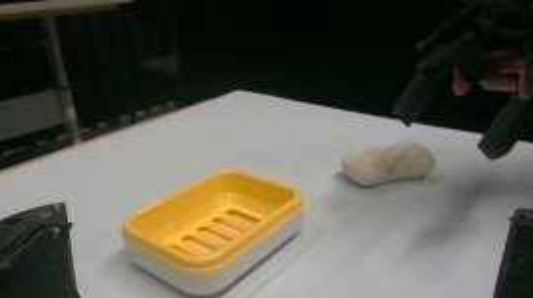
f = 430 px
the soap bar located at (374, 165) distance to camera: 423 millimetres
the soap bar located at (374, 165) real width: 36 millimetres
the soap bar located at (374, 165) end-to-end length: 92 millimetres
